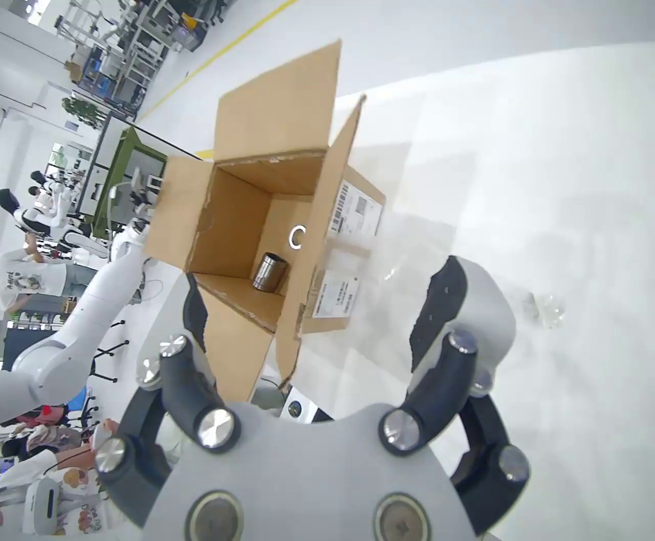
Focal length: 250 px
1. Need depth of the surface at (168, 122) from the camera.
approximately 366 centimetres
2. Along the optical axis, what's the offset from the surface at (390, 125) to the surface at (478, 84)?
approximately -9 centimetres
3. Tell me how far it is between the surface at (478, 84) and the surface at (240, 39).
approximately 357 centimetres
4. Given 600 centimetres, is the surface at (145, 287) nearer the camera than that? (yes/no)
yes
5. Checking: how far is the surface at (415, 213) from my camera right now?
approximately 37 centimetres
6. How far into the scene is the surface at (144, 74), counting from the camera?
approximately 467 centimetres
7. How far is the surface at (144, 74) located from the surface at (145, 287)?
approximately 473 centimetres
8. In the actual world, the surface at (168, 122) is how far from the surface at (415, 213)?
approximately 459 centimetres
